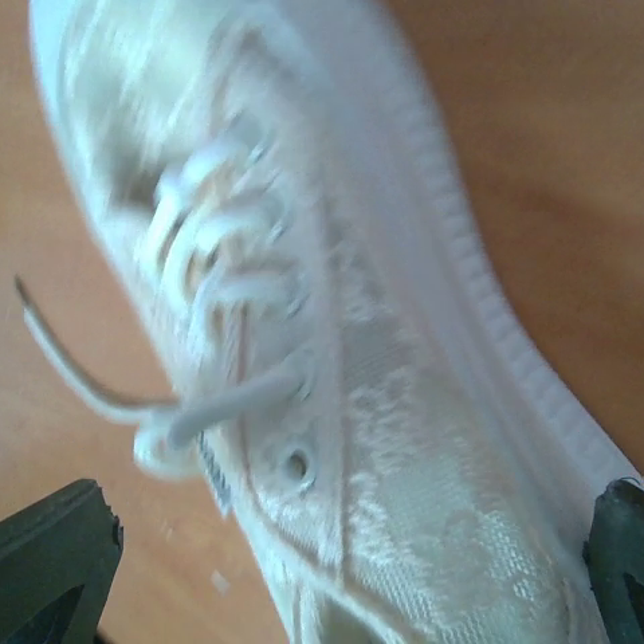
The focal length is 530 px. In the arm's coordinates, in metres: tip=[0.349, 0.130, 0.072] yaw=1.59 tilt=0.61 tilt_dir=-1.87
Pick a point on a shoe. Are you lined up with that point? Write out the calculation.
Shoe: at (411, 472)
Going straight down, the gripper lands at: (411, 452)
Error right in the picture ~ 0.000 m
Error up in the picture ~ -0.004 m
Picture right, in the arm's axes = (cos(yaw), sin(yaw)) = (cos(1.59), sin(1.59)) = (-0.019, 1.000)
Picture up, in the arm's axes = (-sin(yaw), cos(yaw)) = (-1.000, -0.019)
Move = error right * picture right + error up * picture up = 0.000 * (-0.019, 1.000) + (-0.004) * (-1.000, -0.019) = (0.004, 0.000) m
New position = tip + move = (0.349, 0.130) + (0.004, 0.000) = (0.353, 0.130) m
Length of the move = sqrt(0.004**2 + 0.000**2) = 0.004 m
Lined up (within 0.02 m)? 0.004 < 0.02, so yes
